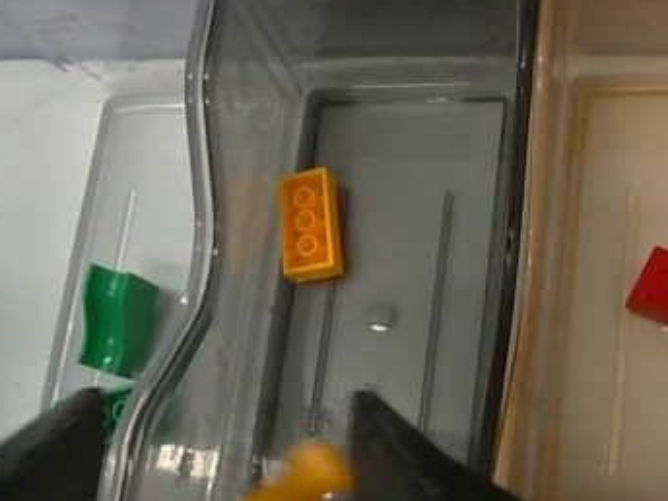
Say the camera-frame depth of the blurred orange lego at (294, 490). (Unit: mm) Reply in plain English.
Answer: The camera is separated from the blurred orange lego at (294, 490) by 216 millimetres.
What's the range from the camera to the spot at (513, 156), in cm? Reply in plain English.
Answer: The z-distance from the camera to the spot at (513, 156) is 18.0 centimetres.
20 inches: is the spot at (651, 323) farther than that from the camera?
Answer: No
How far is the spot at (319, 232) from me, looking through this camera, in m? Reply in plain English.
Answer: Measured from the camera, the spot at (319, 232) is 0.234 metres away.
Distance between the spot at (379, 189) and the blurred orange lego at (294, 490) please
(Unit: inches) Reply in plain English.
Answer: The straight-line distance between the spot at (379, 189) and the blurred orange lego at (294, 490) is 3.8 inches.
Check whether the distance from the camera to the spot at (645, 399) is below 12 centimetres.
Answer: No
